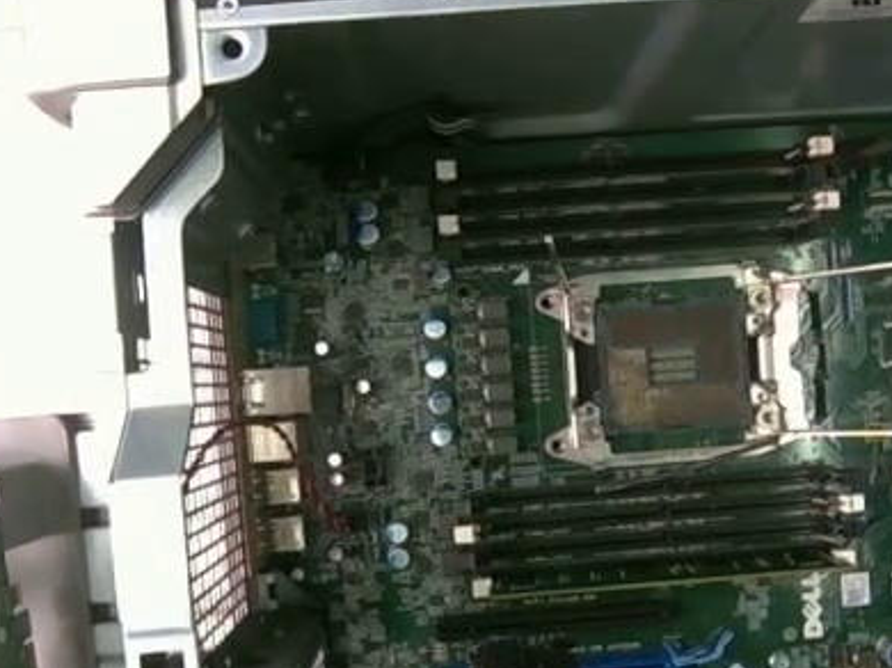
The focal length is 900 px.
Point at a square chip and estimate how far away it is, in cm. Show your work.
Pixel: (671, 360)
Endpoints: (599, 366), (748, 363)
Span in pixels = √((748 - 599)² + (366 - 363)²) = 149 px
Physical span ≈ 5.8 cm
Distance = focal length × physical span / span in pixels = 900 × 5.8 / 149 = 35.0 cm
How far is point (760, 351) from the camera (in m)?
0.35
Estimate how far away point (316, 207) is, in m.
0.35
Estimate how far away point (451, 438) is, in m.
0.35
